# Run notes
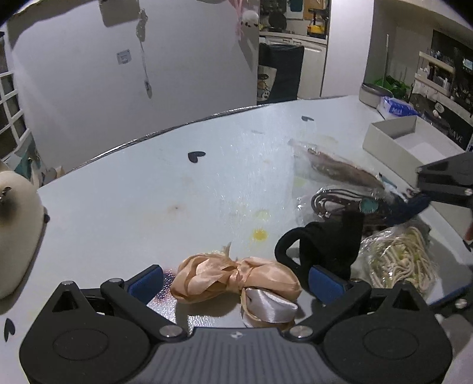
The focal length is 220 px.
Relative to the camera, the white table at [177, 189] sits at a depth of 10.5 in.
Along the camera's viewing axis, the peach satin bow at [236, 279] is 6.1 in out.
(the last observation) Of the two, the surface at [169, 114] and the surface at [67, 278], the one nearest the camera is the surface at [67, 278].
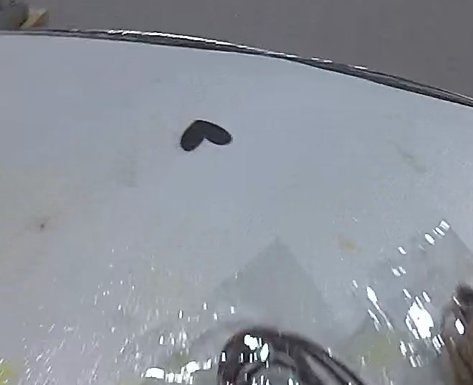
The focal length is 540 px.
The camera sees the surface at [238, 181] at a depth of 10.8 in.
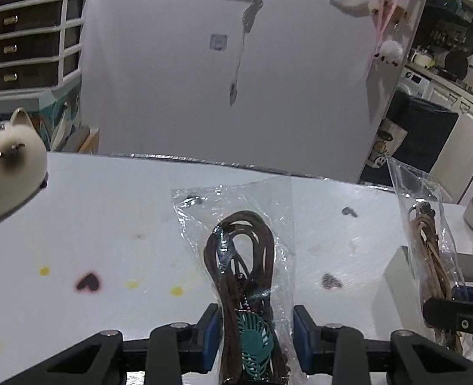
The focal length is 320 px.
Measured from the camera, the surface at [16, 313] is 10.6 in away.
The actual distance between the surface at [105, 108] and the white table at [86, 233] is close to 33.8 in.
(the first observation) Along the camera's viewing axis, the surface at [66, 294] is 2.8 in out.
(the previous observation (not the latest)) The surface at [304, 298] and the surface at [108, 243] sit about 3.5 in from each other.
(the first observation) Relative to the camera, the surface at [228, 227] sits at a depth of 8.9 in.
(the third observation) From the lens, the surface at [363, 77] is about 41.9 in away.
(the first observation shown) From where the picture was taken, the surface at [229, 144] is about 13.2 in away.
